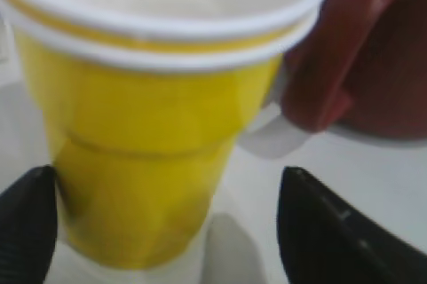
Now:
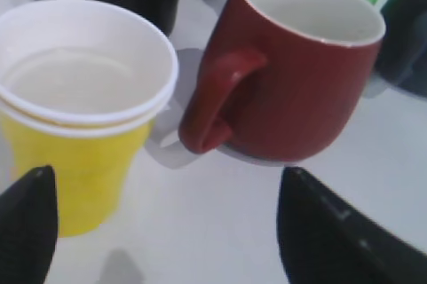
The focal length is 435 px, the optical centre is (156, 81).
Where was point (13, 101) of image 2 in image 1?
[56, 11]
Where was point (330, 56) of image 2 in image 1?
out of view
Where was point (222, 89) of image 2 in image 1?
[360, 23]
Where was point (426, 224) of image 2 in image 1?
out of view
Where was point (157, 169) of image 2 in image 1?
[252, 162]
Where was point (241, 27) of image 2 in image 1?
out of view
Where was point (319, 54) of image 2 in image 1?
out of view
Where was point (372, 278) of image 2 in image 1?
on the gripper
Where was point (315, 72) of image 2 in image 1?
out of view
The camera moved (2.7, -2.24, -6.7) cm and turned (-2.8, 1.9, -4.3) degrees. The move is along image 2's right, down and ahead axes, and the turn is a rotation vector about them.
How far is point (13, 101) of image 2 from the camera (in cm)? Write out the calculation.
Match in image 1: (56, 11)
Lens distortion: small
Without the rotation = (56, 11) rotated by (2.8, -1.9, 4.3) degrees = (46, -20)
Disparity in y = -20 - 101 = -121 px
Pixels from centre = -20 - 81 = -101 px
Depth = (focal length × move down - pixels from centre × move ahead) / disparity = (435 × (-2.24) - (-101) × (-6.7)) / (-121) = (-974.4 - 676.7) / (-121) = -1651.1 / (-121) = 13.6 cm
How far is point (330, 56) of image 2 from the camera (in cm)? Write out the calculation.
Match in image 1: out of view, so can't triangulate
Estimated depth ≈ 20.1 cm
